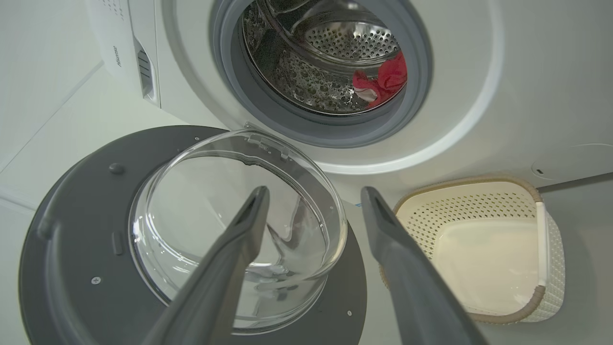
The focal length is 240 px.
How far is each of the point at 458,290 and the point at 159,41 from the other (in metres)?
0.650

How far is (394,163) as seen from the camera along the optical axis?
437 millimetres

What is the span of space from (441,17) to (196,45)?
0.312 metres

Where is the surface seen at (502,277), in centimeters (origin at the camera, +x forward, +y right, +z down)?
(39.0, 34.1, 15.0)

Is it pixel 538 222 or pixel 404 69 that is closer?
pixel 538 222

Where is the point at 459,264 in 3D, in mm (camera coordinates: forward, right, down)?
(470, 316, 150)

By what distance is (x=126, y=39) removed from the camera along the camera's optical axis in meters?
0.321

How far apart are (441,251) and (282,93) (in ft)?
1.603

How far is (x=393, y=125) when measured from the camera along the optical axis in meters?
0.361

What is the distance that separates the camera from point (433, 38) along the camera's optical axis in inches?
9.69

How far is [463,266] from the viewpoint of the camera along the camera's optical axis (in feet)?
1.510

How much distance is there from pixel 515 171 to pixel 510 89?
16.8cm

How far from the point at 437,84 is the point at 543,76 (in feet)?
0.335

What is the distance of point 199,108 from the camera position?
0.444 meters

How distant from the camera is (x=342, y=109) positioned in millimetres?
491

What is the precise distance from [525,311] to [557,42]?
0.288 meters

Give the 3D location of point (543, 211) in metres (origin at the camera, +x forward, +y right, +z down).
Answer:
(0.279, 0.298, 0.026)

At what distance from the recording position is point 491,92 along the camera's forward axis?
10.36 inches

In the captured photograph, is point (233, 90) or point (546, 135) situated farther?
point (233, 90)

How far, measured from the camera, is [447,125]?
13.29 inches
